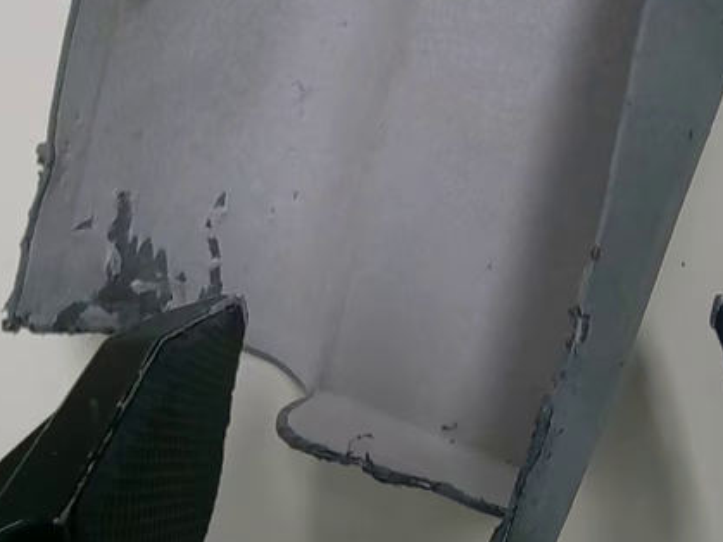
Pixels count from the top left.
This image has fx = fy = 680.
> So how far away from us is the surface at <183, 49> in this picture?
14.6 cm.
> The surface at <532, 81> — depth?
13.0 cm.
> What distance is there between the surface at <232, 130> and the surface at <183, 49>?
1.9 cm.
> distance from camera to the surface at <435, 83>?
13.9 cm.
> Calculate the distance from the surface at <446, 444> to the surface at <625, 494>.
3.4 cm.
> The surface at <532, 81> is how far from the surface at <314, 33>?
4.7 cm.
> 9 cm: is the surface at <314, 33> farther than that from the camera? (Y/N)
Y.
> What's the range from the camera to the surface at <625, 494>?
12.2 cm.
